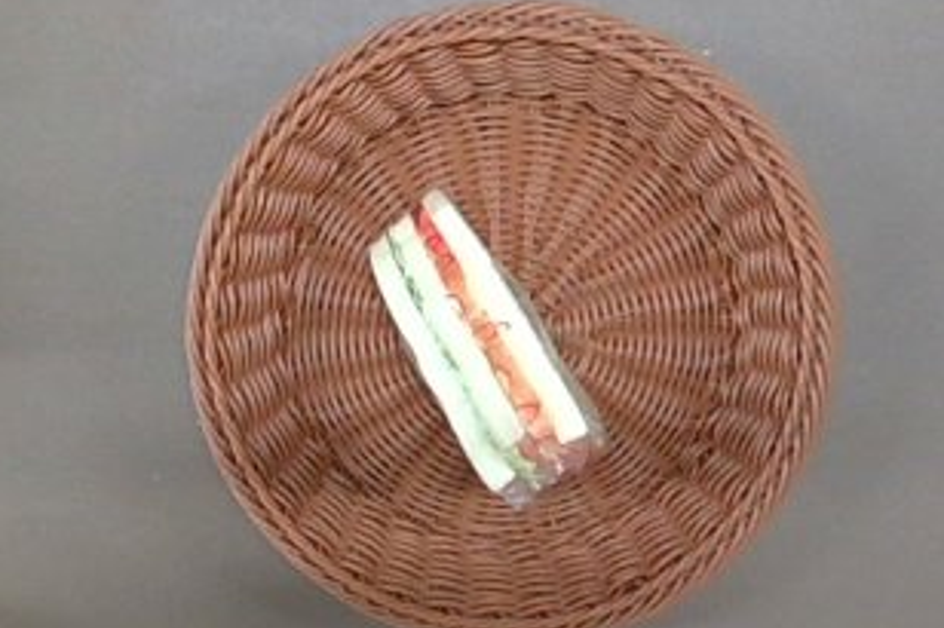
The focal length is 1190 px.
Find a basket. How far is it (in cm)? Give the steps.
Pixel: (709, 133)
Opposite edges: (281, 553), (740, 94)
Size in the image = sqrt((740 - 281)^2 + (553 - 94)^2) = 649 px
True size ≈ 29.3 cm
Distance = focal length * true size / size in the image = 1190 * 29.3 / 649 = 53.7 cm
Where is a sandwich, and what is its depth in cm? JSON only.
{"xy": [479, 350], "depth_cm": 49.6}
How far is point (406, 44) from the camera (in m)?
0.51
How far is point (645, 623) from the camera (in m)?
0.62
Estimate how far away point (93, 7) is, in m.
0.56
